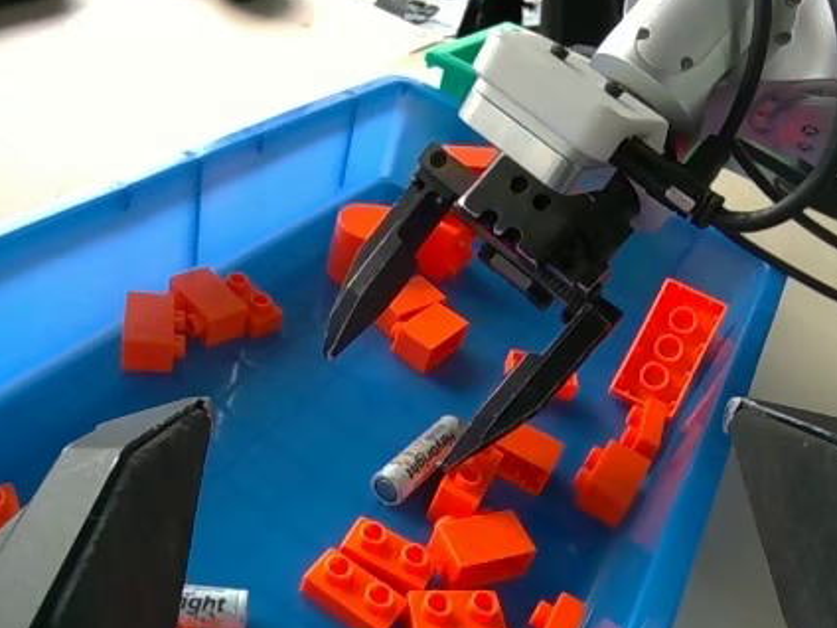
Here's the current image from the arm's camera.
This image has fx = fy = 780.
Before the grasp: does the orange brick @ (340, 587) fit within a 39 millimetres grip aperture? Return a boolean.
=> true
